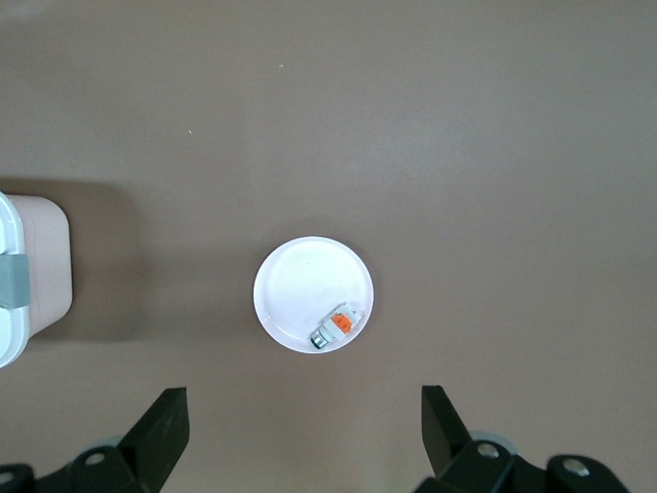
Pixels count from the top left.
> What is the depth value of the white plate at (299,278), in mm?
Close to 621 mm.
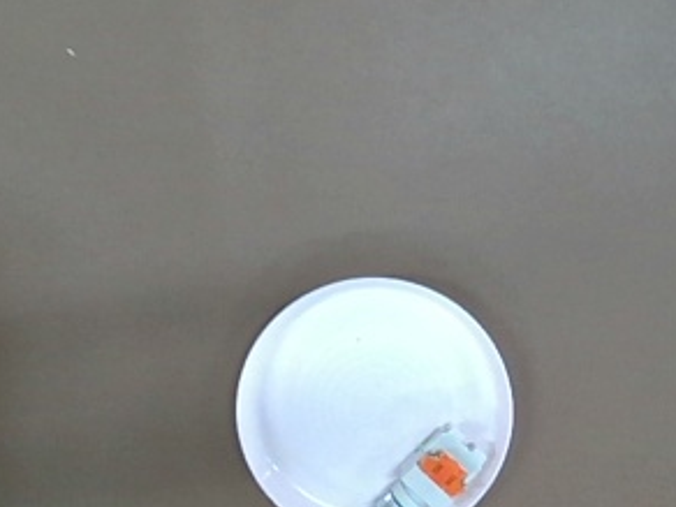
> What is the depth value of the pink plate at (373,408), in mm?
Close to 607 mm.
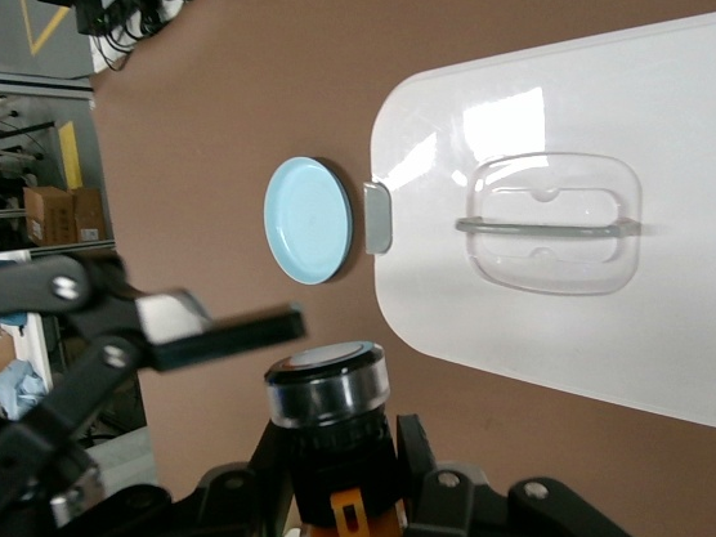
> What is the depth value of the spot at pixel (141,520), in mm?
Close to 105 mm.
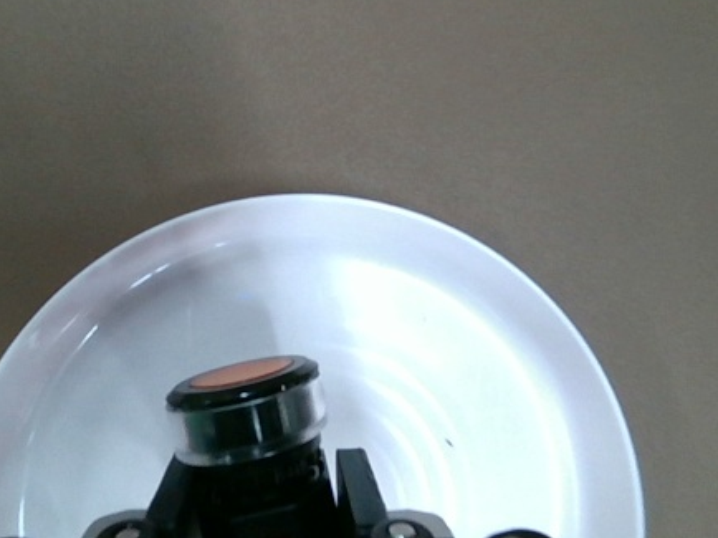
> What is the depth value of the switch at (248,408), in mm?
Close to 125 mm.
